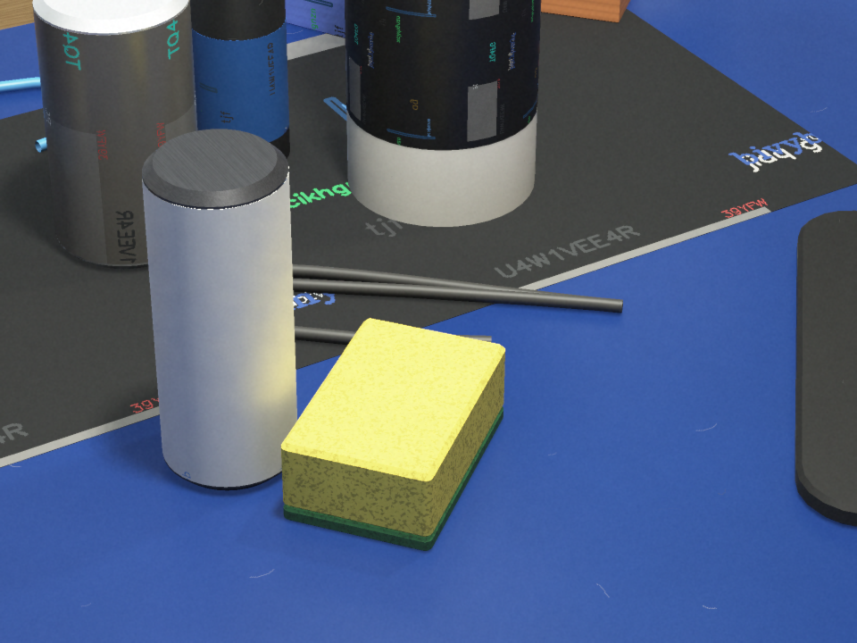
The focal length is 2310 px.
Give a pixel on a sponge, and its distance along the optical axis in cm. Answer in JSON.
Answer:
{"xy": [394, 434], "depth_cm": 86.0}

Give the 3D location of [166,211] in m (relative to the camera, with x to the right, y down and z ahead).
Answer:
(-0.093, -0.039, 0.820)

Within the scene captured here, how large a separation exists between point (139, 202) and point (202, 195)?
188 mm

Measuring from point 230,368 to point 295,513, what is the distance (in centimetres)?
6.2

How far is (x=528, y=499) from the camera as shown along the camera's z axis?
885mm

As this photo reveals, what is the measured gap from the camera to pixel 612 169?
1092mm

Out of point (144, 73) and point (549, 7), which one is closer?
point (144, 73)

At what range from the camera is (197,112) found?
1080 mm

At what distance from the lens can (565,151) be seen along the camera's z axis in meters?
1.11

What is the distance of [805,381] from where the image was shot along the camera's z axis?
36.74 inches

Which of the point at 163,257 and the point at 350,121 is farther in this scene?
the point at 350,121

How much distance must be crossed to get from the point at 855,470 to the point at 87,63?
354 millimetres

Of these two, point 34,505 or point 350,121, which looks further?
point 350,121

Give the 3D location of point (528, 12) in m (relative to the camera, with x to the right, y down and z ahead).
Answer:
(0.044, -0.136, 1.011)

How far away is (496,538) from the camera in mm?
866

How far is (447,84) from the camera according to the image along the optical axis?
1008mm

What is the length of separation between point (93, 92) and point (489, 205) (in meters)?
0.19

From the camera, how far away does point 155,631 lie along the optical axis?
822mm
